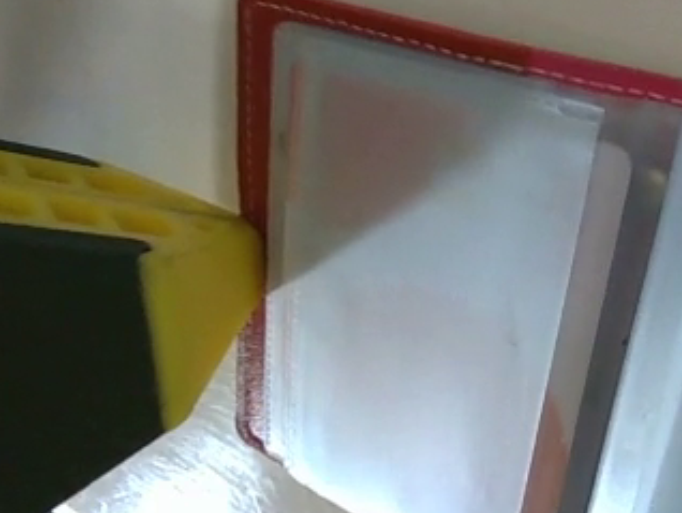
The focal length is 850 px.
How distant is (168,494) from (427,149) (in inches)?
5.48

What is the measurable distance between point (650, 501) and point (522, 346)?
0.032m

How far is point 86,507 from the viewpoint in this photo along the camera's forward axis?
10.45 inches

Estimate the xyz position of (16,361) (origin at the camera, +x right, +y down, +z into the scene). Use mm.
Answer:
(-50, 16, 132)

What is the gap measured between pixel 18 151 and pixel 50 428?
5.7cm

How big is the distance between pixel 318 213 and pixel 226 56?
0.117ft

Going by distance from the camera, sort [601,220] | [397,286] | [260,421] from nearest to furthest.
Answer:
1. [601,220]
2. [397,286]
3. [260,421]

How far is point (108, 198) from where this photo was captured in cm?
15.5

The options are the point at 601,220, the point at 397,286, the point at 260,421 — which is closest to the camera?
the point at 601,220

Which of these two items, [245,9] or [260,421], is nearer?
[245,9]

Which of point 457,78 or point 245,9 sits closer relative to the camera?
point 457,78

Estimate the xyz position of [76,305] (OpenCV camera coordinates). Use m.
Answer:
(-0.041, 0.008, 0.133)

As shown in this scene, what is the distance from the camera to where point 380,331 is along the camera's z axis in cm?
16.1

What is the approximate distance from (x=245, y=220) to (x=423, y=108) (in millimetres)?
51

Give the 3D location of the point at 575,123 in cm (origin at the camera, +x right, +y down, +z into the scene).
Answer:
(3.5, -2.0, 12.4)

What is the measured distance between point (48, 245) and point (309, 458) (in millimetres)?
85

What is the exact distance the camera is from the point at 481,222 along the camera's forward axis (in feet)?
0.455

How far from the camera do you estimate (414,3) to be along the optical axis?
0.137m

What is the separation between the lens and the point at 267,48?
158 mm

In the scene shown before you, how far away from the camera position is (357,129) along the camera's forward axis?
150 millimetres

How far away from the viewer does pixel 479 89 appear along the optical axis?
132 millimetres

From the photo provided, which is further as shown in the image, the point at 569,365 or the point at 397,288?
the point at 397,288

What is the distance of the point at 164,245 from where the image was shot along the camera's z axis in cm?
14.3
